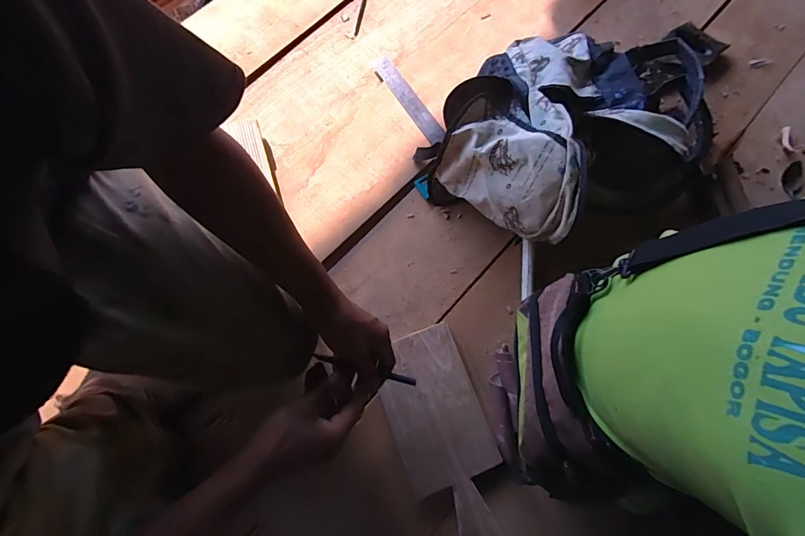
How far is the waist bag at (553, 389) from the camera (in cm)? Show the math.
Edges: (555, 281), (592, 500)
True size ≈ 27.9 cm
Size in pixels = √((592 - 555)² + (500 - 281)²) = 222 px
Focal length ≈ 400 px
Depth = focal length × true size / size in pixels = 400 × 27.9 / 222 = 50.3 cm
